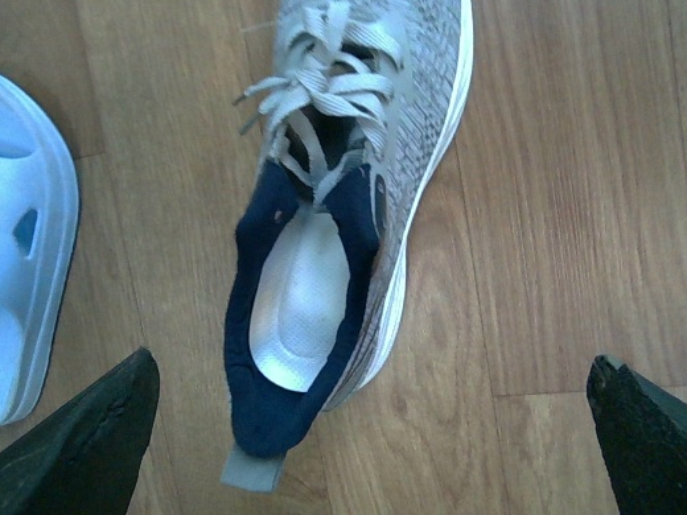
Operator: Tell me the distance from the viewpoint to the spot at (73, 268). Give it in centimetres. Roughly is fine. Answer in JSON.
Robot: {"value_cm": 34}
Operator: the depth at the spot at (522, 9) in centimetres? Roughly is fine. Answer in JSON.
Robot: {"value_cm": 27}
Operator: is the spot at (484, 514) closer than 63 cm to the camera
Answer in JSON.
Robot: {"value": true}
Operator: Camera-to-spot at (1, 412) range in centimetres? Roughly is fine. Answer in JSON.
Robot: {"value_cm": 35}
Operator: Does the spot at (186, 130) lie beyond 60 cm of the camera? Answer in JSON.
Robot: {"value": false}
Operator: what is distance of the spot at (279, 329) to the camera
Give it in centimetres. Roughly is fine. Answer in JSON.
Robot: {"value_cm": 27}
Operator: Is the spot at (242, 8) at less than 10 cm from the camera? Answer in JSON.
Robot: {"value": false}
